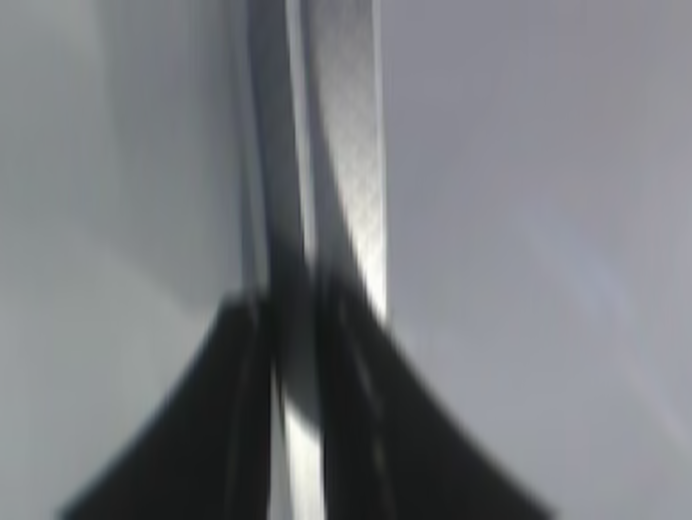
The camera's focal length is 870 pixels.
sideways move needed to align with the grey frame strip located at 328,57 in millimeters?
Right 3 millimetres
